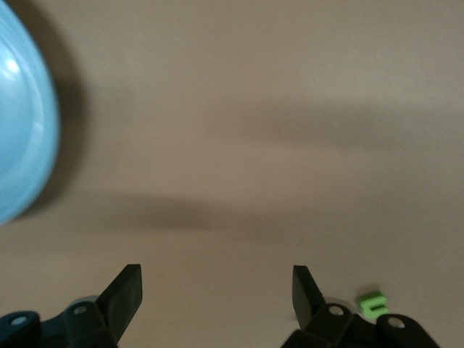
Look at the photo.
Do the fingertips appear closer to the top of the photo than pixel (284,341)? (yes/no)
Yes.
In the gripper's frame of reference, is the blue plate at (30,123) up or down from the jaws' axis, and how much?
9.8 cm up.
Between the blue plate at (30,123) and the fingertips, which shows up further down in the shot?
The fingertips.
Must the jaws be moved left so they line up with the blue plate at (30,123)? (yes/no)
yes
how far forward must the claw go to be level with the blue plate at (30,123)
5.2 cm forward.
